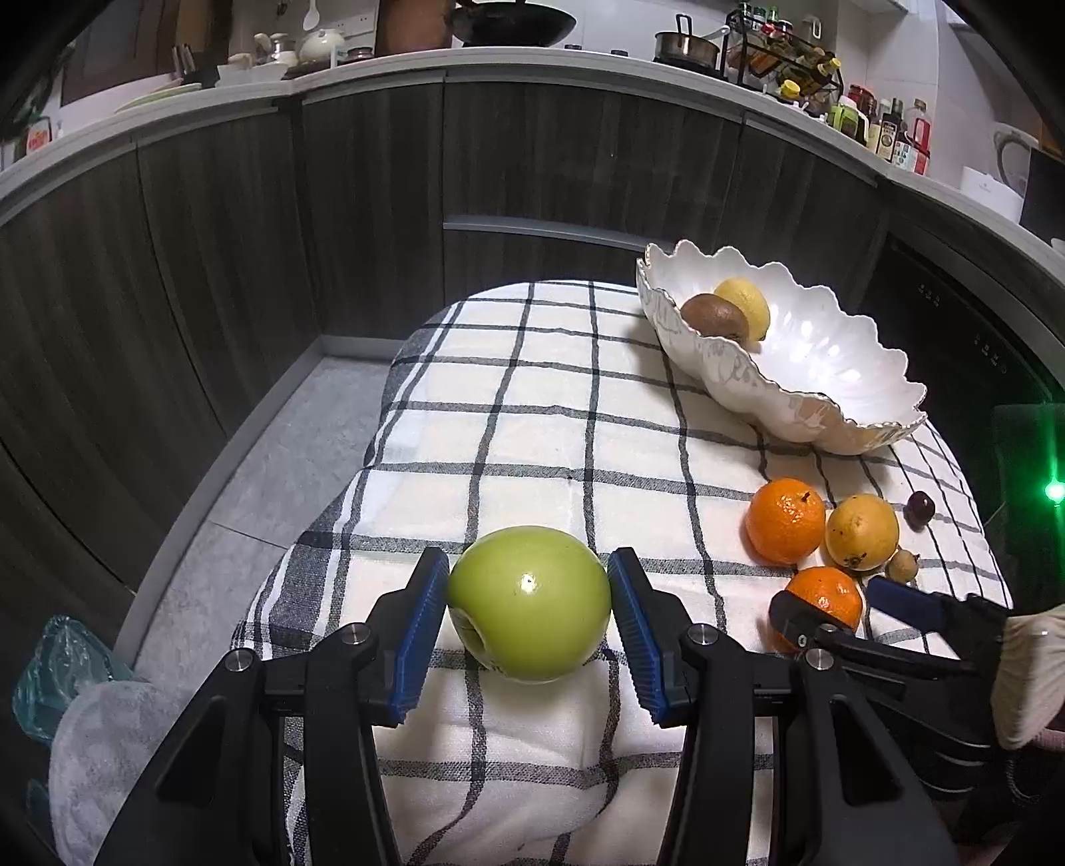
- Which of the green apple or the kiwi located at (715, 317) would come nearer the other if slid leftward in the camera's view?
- the kiwi
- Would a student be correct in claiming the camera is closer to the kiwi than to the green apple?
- no
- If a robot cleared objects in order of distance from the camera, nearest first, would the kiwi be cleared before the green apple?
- no
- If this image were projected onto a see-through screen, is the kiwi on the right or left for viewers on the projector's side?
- right
